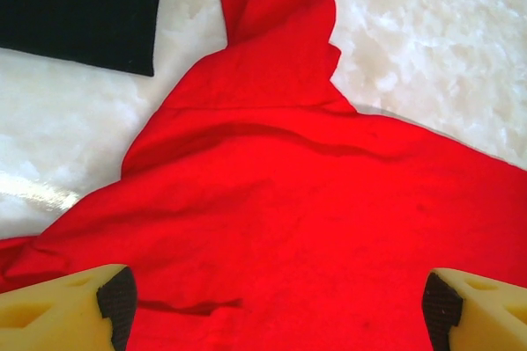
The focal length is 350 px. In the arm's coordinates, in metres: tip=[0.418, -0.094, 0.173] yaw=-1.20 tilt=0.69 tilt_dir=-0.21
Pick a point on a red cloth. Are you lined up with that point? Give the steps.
Red cloth: at (280, 221)
Where the gripper would land, going straight down: (187, 230)
Error right in the image ≈ 0.065 m
Error up in the image ≈ 0.005 m
Image right, in the arm's axes = (cos(yaw), sin(yaw)) = (cos(-1.20), sin(-1.20)) = (0.362, -0.932)
Image up, in the arm's axes = (-sin(yaw), cos(yaw)) = (0.932, 0.362)
Move = error right × image right + error up × image up = 0.065 × (0.362, -0.932) + 0.005 × (0.932, 0.362) = (0.028, -0.059) m
Target = tip + move = (0.418, -0.094) + (0.028, -0.059) = (0.446, -0.153) m
Distance to move = √(0.028² + (-0.059)²) = 0.065 m
Lined up (within 0.02 m)? 0.065 ≥ 0.02, so no
